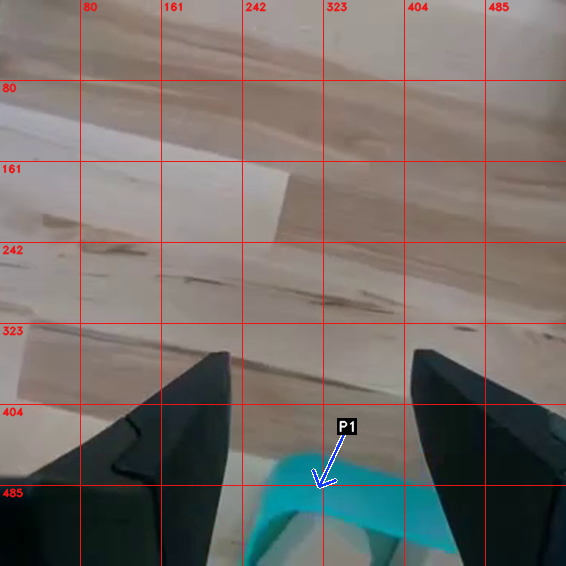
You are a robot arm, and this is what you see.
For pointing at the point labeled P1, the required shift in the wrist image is down.
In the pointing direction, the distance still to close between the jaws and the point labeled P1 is 7.0 cm.
